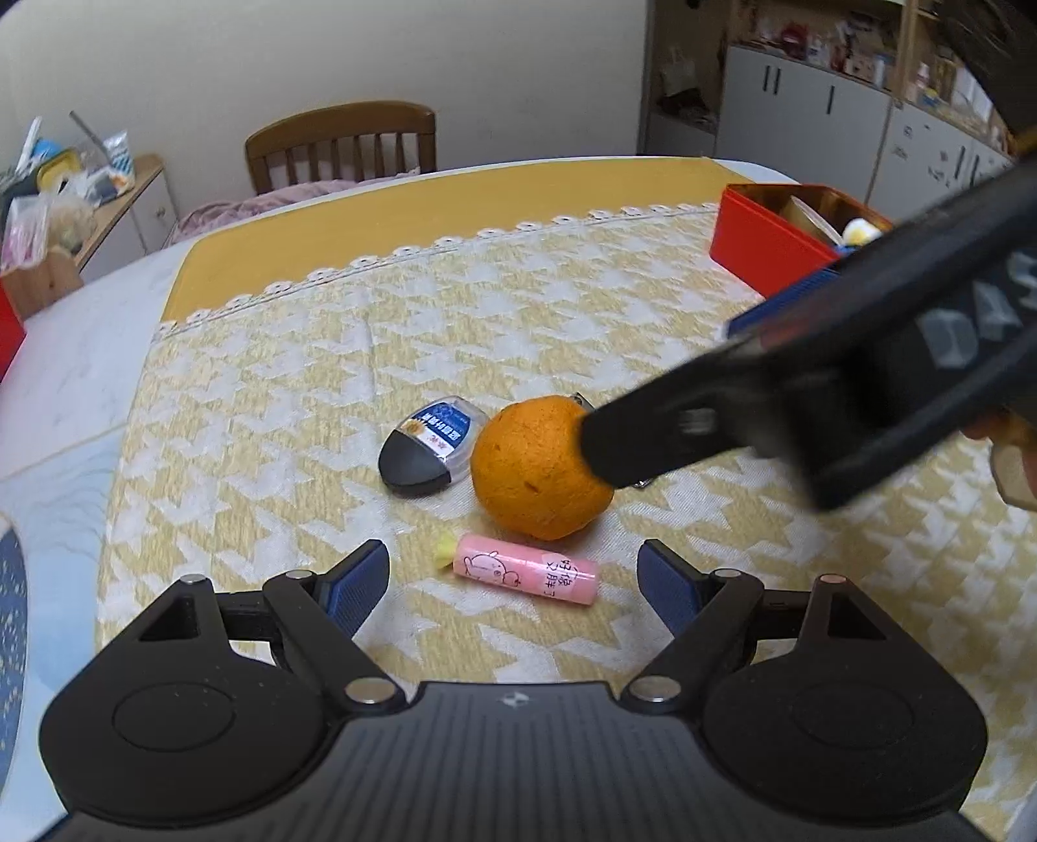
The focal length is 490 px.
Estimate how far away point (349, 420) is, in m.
0.237
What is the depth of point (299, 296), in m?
0.319
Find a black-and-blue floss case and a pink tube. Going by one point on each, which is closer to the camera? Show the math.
Black-and-blue floss case: pixel (431, 443), depth ≈ 20.6 cm
Pink tube: pixel (525, 568), depth ≈ 16.7 cm
Depths: 16.7 < 20.6
Closer to the camera: pink tube
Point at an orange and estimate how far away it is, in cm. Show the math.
Location: (537, 467)
Edges: (514, 403), (560, 539)
Apparent size = sqrt((560 - 514)^2 + (539 - 403)^2) = 144 px
Actual size ≈ 5.1 cm
Depth = focal length * actual size / apparent size = 490 * 5.1 / 144 = 17.4 cm
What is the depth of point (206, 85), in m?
0.687
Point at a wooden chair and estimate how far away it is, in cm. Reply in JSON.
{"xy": [337, 132], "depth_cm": 86.1}
